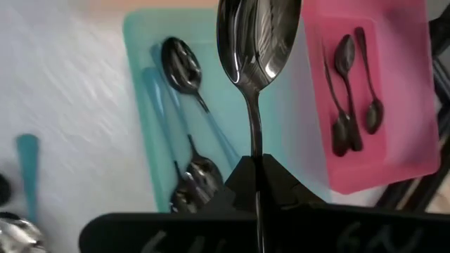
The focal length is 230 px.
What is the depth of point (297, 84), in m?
0.312
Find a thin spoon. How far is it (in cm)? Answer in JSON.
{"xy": [181, 67], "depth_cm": 27.0}
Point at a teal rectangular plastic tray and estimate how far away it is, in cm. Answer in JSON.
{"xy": [292, 141], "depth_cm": 30.9}
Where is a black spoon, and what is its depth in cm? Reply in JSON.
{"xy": [339, 129], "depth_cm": 34.6}
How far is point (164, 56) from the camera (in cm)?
26.4
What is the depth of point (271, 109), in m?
0.307
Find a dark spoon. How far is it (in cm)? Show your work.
Pixel: (344, 55)
Edges: (343, 37), (352, 148)
Apparent span = √((352 - 343)² + (148 - 37)²) = 111 px
Real span ≈ 17.2 cm
Distance from the camera = focal length · real span / apparent span = 230 · 17.2 / 111 = 35.6 cm
